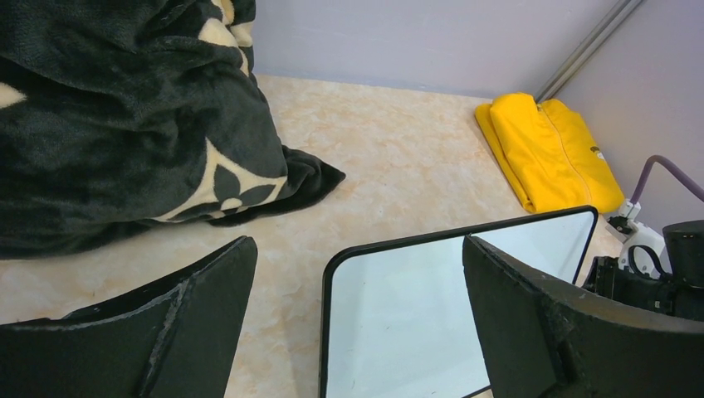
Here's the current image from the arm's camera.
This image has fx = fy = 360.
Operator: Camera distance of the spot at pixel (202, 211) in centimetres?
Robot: Close to 37.3 centimeters.
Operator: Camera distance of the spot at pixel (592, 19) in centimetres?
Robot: Close to 73.6 centimeters.
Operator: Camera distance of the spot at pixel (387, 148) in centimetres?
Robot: Close to 61.3 centimeters.
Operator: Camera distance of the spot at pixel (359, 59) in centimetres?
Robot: Close to 66.5 centimeters.
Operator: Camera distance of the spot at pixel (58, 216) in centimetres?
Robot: Close to 28.9 centimeters.
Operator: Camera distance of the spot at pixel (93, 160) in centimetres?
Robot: Close to 27.7 centimeters.
